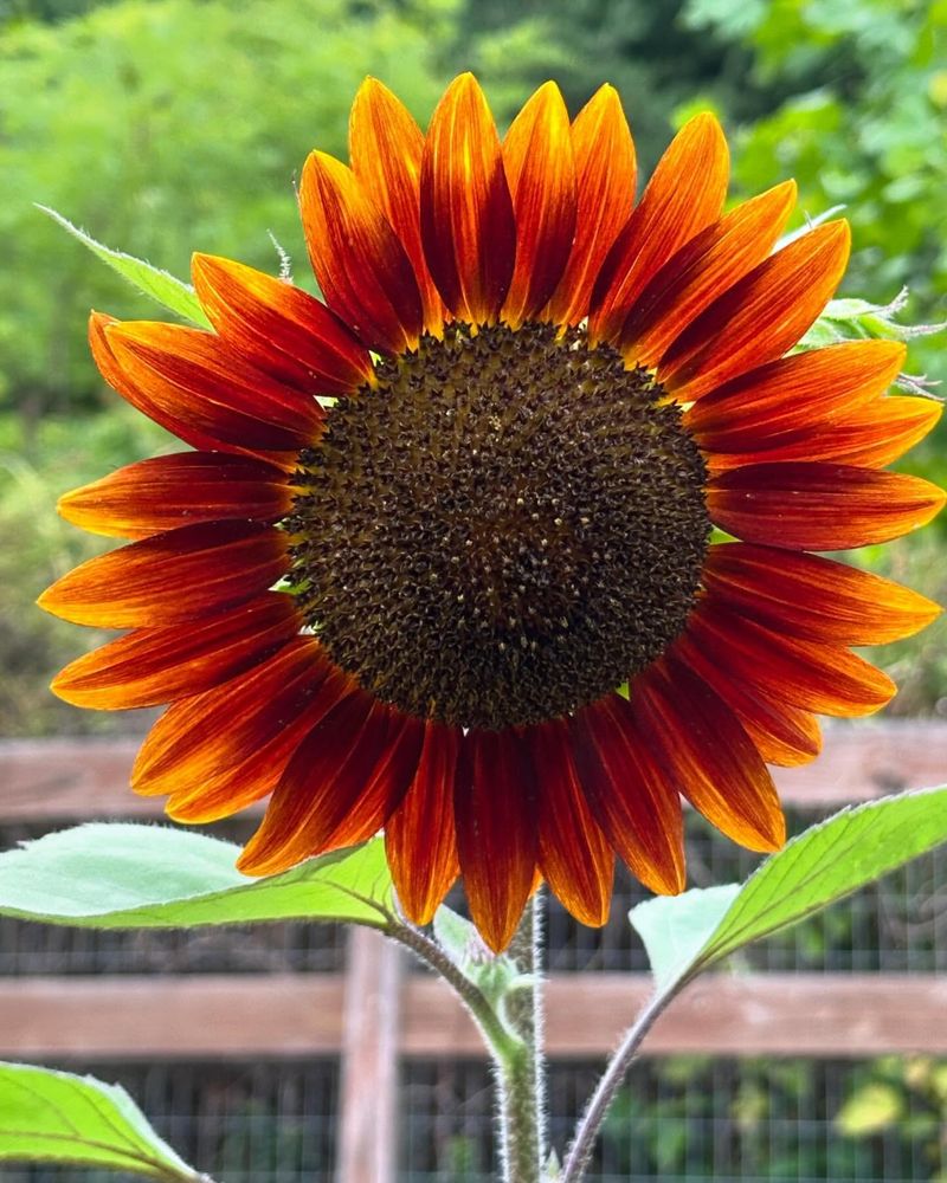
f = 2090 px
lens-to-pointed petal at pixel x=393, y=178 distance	37 cm
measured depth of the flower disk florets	40 cm
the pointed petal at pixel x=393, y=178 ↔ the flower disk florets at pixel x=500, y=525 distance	7 cm
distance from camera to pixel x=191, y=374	37 cm
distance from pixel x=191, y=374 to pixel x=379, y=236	4 cm
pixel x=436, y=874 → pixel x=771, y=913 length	6 cm
